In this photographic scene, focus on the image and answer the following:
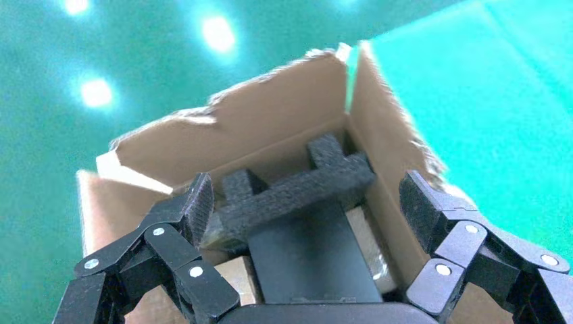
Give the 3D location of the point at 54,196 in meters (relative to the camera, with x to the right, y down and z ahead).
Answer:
(-0.370, 0.049, 0.463)

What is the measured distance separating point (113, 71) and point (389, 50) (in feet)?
1.480

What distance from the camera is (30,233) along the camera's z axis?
0.456 meters

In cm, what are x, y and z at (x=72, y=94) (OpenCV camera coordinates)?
(-36.4, -12.0, 49.4)

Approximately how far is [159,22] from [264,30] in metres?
0.186

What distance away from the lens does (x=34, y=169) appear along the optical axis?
477 mm

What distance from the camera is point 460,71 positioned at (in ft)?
1.378

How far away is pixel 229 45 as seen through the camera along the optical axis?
1.556 feet

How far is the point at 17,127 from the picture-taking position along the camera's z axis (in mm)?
496

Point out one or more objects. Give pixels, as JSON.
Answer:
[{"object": "foam block", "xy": [297, 189]}]

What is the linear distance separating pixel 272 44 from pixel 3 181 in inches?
19.50

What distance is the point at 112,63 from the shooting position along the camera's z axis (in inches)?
19.54

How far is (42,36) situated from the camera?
20.68 inches

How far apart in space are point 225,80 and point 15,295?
0.452 meters

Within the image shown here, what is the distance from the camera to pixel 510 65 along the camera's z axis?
414 millimetres
